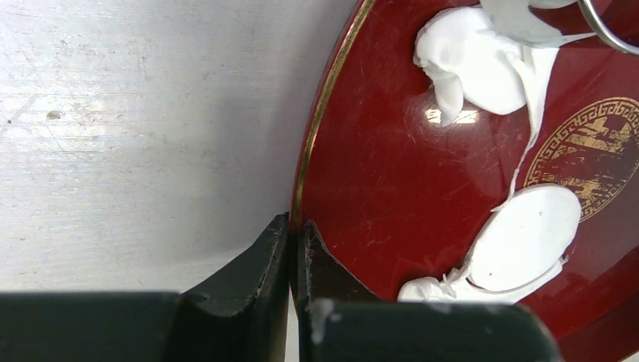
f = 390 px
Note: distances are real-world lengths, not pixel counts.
Say how far the spot at pixel <635, 165> is from the spot at pixel <89, 287>.
Answer:
25.3 cm.
How far is the spot at pixel <343, 234> from where the picture was taken?
Answer:
15.8 cm.
In terms of depth, which comes first from the camera: the spot at pixel <89, 287> or the spot at pixel <635, 165>?
Answer:
The spot at pixel <89, 287>.
Tell me how far into the scene the spot at pixel <132, 259> sits, measured from the camera.
Answer:
14.1 cm.
